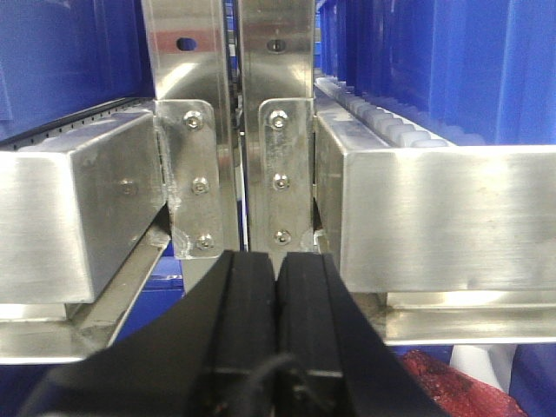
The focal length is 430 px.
1. Is the spot at pixel (512, 79) nearer to the point the photo was taken from than the spot at pixel (427, 264)?
No
2. If I'm looking through this camera, how far away is the spot at pixel (460, 301)?
The range from the camera to the spot at pixel (460, 301) is 22.3 centimetres.
3. What's the z-distance of the spot at pixel (433, 390) from the camera?
The spot at pixel (433, 390) has a depth from the camera of 73.7 centimetres.
4. Give me the range from the camera to the spot at pixel (512, 325).
Looking through the camera, the spot at pixel (512, 325) is about 21.9 centimetres away.
5. Compute the depth of the spot at pixel (291, 390) in camera coordinates.
Relative to the camera, the spot at pixel (291, 390) sits at a depth of 6.8 centimetres.
